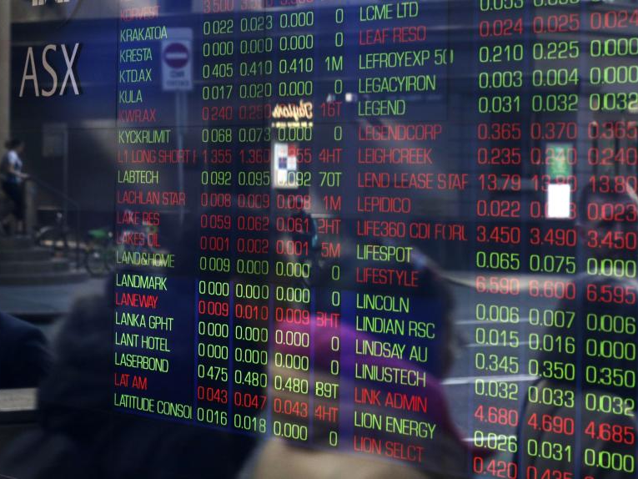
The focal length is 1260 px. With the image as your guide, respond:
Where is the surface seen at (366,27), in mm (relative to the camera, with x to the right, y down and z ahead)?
(148, -657, 3902)

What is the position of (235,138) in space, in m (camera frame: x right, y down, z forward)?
(-0.29, -0.35, 4.34)

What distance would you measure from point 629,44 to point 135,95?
7.01ft

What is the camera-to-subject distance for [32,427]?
5283 millimetres

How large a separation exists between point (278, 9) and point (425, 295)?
1.16 meters

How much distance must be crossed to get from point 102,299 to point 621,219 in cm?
235

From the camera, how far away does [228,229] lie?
4.38 m

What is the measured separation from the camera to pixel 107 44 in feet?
16.3

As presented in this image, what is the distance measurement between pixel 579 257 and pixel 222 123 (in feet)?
5.10

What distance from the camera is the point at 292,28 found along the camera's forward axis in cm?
416

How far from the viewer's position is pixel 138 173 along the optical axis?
4.73 m

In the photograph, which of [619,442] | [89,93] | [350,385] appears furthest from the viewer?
[89,93]

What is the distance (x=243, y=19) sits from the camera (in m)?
4.34

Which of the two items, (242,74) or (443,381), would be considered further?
(242,74)

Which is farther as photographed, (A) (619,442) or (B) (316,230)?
(B) (316,230)

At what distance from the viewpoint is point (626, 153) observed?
10.6 ft

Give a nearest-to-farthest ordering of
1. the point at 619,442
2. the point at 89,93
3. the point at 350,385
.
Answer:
the point at 619,442 → the point at 350,385 → the point at 89,93

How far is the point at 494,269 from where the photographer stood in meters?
3.52

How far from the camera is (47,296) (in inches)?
209

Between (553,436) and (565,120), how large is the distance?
2.80ft

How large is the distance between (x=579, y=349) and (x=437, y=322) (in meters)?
0.51

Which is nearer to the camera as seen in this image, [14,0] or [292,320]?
[292,320]

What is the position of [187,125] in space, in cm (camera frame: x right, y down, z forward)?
(-48, -41, 453)
